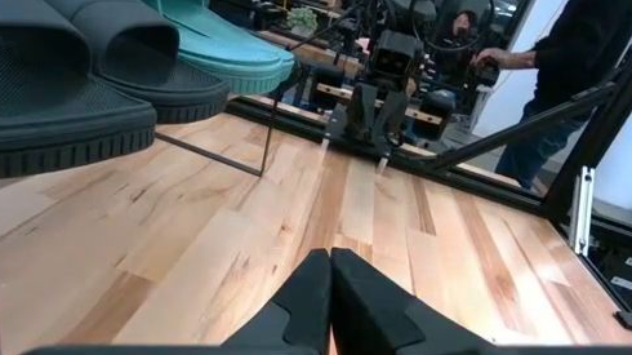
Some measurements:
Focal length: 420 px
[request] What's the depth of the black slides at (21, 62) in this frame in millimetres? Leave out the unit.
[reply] 155
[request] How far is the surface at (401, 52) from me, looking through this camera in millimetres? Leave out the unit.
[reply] 538
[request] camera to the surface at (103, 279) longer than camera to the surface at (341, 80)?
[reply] No.
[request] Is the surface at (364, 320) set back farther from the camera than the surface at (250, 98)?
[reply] No.
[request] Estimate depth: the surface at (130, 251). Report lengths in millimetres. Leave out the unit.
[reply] 350
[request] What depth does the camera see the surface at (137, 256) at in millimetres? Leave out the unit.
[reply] 346
